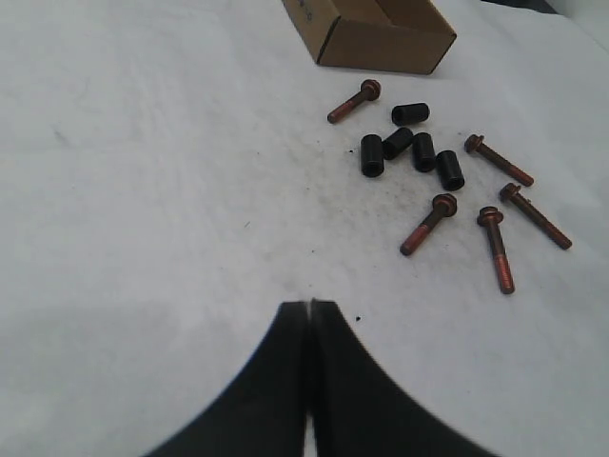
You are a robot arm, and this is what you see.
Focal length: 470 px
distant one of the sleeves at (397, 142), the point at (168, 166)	the sleeves at (397, 142)
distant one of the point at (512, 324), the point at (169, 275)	the point at (512, 324)
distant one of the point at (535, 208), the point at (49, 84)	the point at (535, 208)
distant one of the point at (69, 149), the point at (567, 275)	the point at (567, 275)
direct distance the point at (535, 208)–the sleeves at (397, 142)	13.5 cm
